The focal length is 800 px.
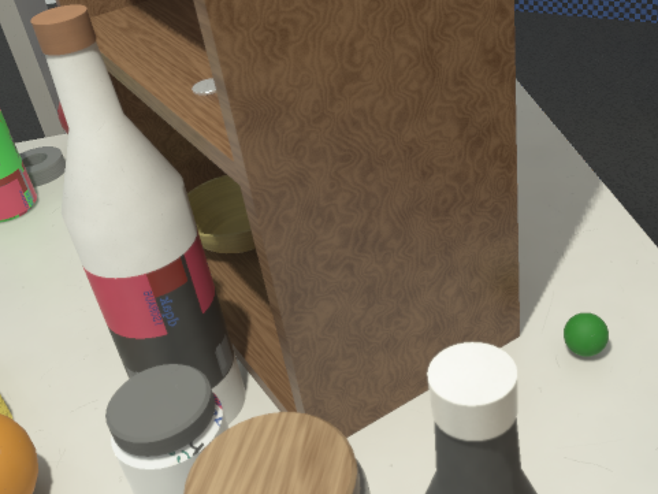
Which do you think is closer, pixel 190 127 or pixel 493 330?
pixel 190 127

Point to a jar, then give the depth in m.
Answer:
[164, 448], 0.420 m

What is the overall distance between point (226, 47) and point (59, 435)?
1.168ft

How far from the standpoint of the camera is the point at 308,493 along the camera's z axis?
33.9 cm

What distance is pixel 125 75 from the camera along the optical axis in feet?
1.872

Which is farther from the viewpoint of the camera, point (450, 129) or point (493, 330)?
point (493, 330)

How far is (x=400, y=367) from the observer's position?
55.2 cm

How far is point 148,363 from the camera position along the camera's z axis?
53.2cm

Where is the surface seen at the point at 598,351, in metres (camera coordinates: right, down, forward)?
(0.194, 0.075, 0.568)

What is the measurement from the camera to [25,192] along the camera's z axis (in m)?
0.878

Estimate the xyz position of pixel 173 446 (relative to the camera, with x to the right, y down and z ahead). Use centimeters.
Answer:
(-8.2, 10.5, 42.1)

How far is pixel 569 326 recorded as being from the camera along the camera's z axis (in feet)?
1.879

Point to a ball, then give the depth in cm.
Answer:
(586, 334), 56.3 cm

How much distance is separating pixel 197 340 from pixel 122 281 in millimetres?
70

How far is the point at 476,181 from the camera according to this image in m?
0.511

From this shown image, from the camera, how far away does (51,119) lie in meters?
1.885

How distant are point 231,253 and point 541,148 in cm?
34.8

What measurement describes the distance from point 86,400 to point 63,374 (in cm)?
4.4
